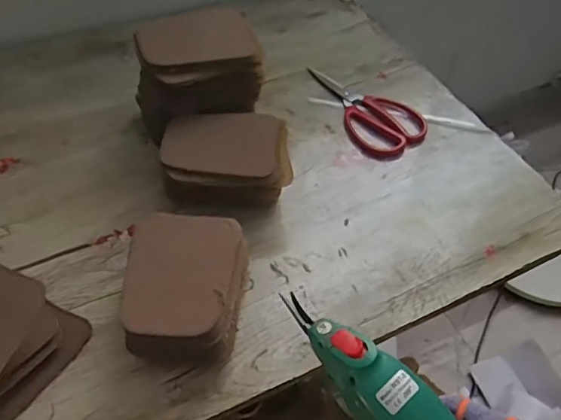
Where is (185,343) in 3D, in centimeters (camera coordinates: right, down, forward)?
(-7.7, 10.9, 44.0)

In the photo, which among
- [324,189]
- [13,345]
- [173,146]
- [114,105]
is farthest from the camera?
[114,105]

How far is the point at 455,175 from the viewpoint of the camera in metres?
0.663

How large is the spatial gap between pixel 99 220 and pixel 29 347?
0.183 m

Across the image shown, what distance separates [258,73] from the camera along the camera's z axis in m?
0.618

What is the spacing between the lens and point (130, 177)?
63.5 centimetres

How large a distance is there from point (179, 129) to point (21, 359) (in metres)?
0.282

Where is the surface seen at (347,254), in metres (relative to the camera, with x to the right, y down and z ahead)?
(0.072, 0.047, 0.577)

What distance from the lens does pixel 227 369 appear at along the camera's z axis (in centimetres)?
48.4

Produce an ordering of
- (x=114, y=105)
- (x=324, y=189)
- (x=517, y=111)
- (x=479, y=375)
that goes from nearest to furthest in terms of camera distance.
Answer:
(x=324, y=189), (x=114, y=105), (x=479, y=375), (x=517, y=111)

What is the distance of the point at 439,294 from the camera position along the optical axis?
1.809 feet

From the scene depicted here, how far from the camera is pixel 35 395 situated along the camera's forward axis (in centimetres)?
46.3

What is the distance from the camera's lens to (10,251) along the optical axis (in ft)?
1.840

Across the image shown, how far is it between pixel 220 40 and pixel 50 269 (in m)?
0.299

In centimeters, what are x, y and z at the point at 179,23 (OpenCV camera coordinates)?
(-11.0, -20.4, 59.1)

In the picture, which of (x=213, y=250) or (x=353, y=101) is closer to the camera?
(x=213, y=250)

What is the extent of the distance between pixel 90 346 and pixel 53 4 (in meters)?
0.622

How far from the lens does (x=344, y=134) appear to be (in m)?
0.705

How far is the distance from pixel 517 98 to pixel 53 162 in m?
1.506

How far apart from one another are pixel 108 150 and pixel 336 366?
0.434 metres

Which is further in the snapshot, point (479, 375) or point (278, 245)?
point (479, 375)

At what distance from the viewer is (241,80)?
610 mm

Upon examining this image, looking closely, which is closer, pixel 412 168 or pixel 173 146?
pixel 173 146
